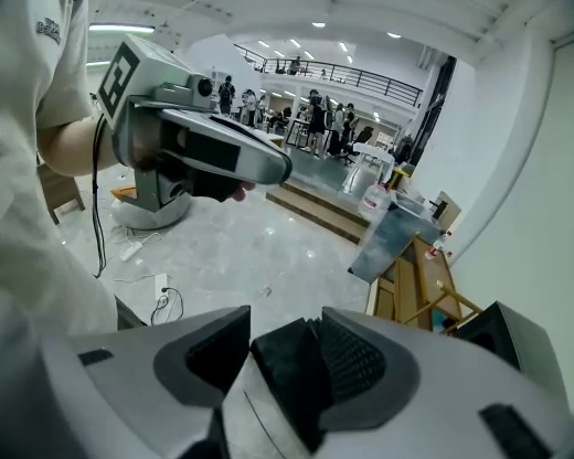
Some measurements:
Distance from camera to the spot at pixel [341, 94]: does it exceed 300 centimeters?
Yes.
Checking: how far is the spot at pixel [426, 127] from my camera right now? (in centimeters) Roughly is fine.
Approximately 387 centimeters.
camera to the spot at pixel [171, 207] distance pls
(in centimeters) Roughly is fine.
Approximately 145 centimeters.
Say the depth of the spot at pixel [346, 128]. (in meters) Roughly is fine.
Approximately 4.68 meters.
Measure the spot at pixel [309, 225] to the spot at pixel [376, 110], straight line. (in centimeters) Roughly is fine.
Approximately 643 centimeters.
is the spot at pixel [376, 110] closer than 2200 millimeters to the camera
No.
